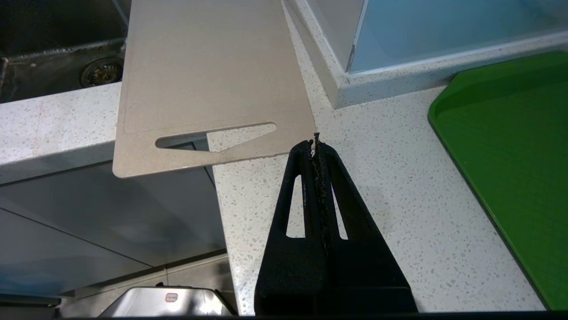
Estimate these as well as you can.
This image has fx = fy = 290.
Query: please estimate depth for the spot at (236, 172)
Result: 33.0cm
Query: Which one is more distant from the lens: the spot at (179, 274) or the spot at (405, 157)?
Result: the spot at (179, 274)
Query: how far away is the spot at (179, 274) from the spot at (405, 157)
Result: 109.9cm
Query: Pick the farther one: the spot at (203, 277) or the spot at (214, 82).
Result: the spot at (203, 277)
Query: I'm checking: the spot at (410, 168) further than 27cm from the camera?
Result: yes
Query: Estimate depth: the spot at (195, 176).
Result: 50.3cm
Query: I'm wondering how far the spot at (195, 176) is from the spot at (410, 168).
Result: 34.9cm
